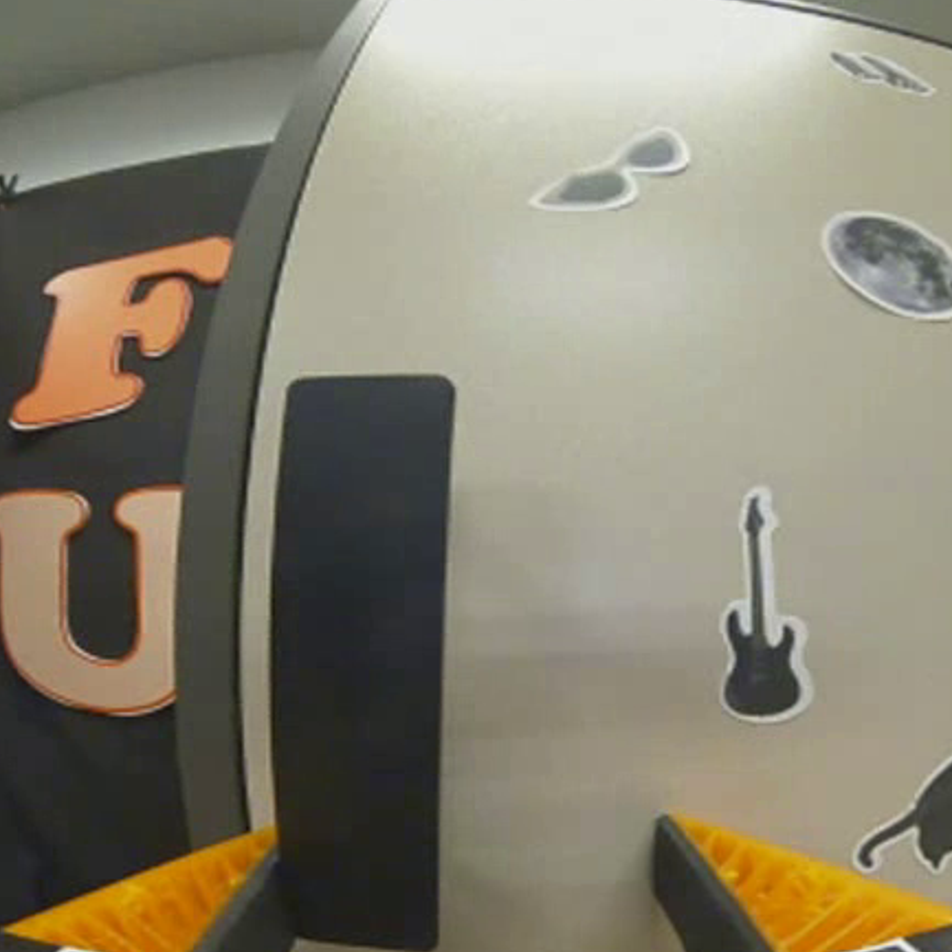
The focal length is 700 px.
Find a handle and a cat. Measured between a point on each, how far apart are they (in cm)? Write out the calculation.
Handle: pixel (361, 656), depth ~ 12.5 cm
Cat: pixel (948, 801), depth ~ 15.9 cm
Offset across the image ~ 16.8 cm
Depth offset = 15.9 - 12.5 = 3.4 cm
Straight-line distance = sqrt(offset across the image**2 + depth offset**2) = sqrt(16.8**2 + 3.4**2) = 17.1 cm
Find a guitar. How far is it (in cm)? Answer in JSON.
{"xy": [748, 623], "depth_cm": 16.7}
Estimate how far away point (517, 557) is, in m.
0.17
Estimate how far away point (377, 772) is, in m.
0.12
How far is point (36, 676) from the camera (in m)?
0.75
